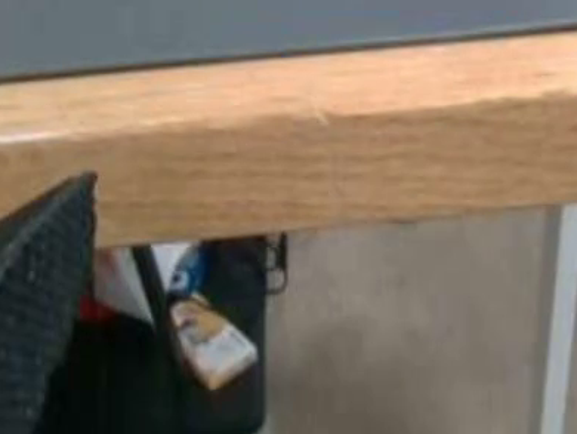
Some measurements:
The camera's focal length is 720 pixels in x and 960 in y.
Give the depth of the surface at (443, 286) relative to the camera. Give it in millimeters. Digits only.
1452

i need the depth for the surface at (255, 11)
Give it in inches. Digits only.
7.6

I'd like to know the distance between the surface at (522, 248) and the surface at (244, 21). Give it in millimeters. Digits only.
1444

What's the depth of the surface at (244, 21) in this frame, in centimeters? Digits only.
18.8

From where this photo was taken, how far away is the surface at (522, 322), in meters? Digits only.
1.352

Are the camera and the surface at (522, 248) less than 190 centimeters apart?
Yes

